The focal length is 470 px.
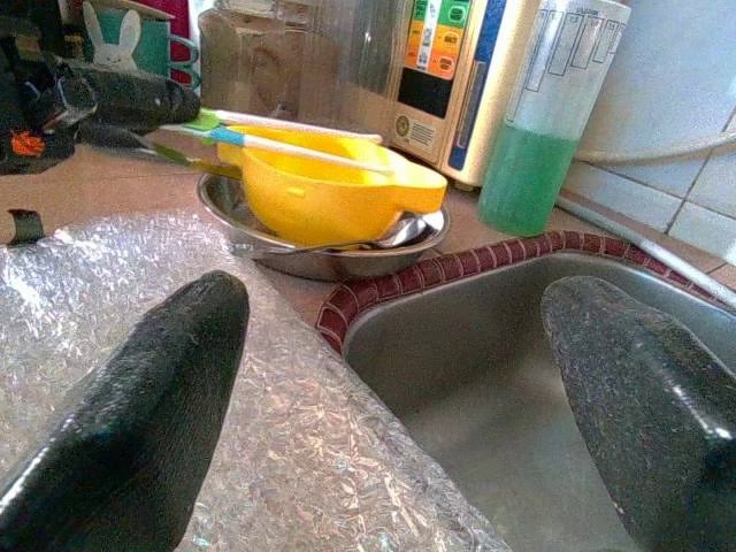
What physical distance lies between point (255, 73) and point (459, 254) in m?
0.267

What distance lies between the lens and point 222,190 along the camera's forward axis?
29.9 centimetres

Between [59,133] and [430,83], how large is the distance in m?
0.317

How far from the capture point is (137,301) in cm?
20.0

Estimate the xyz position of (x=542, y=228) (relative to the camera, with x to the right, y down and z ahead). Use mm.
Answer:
(148, -32, 391)

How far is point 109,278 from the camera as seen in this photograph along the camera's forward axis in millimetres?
212

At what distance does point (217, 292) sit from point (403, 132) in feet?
1.345

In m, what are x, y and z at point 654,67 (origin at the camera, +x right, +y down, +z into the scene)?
(0.277, -0.190, 0.444)

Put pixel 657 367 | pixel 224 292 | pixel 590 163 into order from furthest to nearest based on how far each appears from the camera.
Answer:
pixel 590 163 → pixel 224 292 → pixel 657 367

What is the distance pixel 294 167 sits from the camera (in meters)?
0.293

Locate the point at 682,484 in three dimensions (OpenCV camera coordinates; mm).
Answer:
(42, 29, 60)

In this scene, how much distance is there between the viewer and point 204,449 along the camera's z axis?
0.074m

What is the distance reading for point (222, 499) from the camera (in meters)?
0.126

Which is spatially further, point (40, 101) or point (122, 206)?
point (122, 206)

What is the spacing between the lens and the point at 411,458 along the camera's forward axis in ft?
0.482

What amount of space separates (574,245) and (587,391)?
36.0 cm

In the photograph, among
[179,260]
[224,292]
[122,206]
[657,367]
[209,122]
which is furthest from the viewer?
[122,206]

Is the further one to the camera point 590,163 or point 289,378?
point 590,163

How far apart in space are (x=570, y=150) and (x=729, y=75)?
18.1 cm

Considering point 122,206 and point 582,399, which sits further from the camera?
point 122,206

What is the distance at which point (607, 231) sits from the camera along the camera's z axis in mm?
431

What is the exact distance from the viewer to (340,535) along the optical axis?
0.400ft

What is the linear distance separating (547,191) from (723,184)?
184 mm
